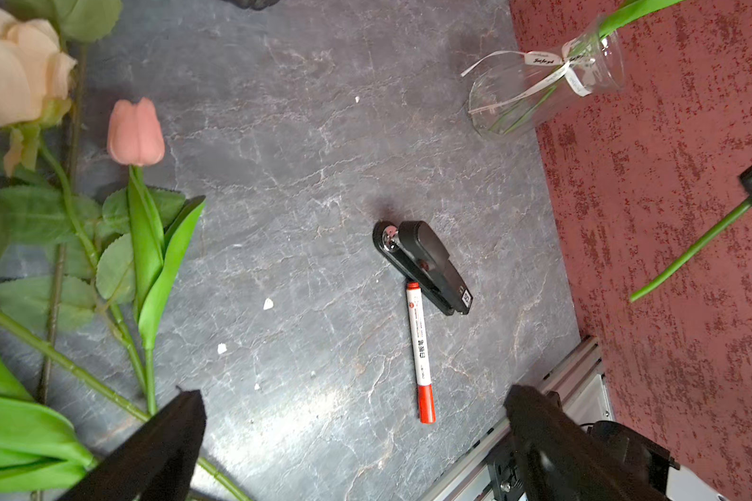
[INFO] the pink tulip offset from fingertips along pointing direction: 15.8 centimetres.
[INFO] the pink tulip lateral side relative to the gripper: Left.
